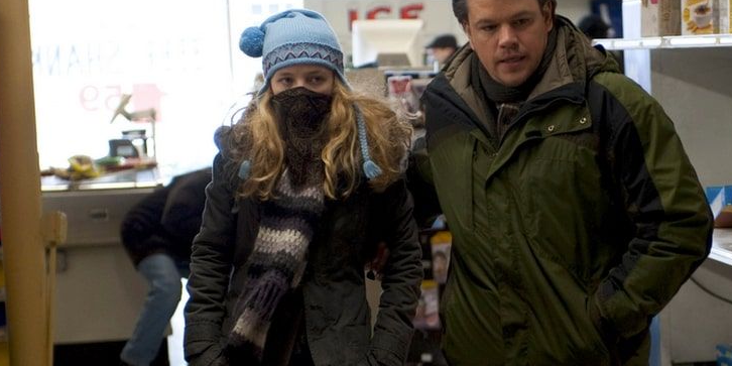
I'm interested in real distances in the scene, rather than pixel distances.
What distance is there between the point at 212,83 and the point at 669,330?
489 cm

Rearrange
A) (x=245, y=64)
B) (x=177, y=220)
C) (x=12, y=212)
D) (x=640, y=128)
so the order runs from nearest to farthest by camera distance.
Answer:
(x=640, y=128)
(x=12, y=212)
(x=177, y=220)
(x=245, y=64)

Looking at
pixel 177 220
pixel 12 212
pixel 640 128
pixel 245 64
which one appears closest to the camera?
pixel 640 128

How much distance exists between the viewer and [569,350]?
2812mm

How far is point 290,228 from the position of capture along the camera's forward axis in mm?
2987

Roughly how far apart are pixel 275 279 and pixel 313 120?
362 millimetres

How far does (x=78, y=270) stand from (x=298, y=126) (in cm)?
516

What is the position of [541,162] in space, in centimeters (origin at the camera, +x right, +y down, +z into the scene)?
(34, -4, 283)

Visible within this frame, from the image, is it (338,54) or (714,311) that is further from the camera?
(714,311)

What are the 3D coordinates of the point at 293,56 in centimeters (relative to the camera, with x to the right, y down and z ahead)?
(-15, -26, 306)

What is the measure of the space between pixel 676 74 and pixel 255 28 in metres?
2.24

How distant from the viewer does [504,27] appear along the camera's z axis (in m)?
2.81

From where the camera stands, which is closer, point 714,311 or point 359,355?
point 359,355

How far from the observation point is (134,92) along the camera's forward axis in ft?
30.2

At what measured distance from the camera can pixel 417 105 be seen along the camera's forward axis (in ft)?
22.4

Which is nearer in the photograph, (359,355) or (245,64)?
(359,355)

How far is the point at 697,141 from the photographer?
510 cm

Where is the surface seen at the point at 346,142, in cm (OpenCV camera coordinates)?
(-4, -8, 306)

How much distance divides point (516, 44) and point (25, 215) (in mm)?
2691

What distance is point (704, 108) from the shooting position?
5.10m

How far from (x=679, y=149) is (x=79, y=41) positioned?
6864 mm

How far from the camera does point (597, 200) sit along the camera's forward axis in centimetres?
285

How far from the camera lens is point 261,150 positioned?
3024 mm
